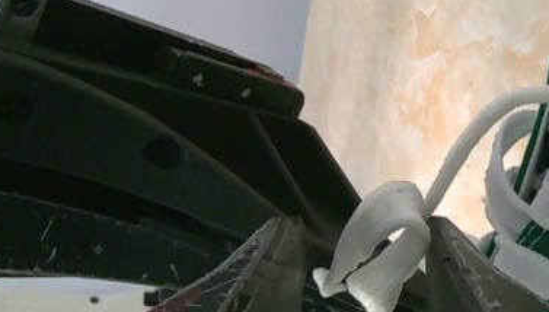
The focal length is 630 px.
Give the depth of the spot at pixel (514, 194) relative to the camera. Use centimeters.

15.4 cm

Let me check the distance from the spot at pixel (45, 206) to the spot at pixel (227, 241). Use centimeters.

4.2 cm

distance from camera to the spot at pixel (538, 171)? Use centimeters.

15.5 cm

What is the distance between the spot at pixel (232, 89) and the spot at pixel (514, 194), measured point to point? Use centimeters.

8.4 cm

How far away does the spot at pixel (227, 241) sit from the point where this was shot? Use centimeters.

16.2 cm

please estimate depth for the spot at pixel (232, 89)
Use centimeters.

18.5 cm

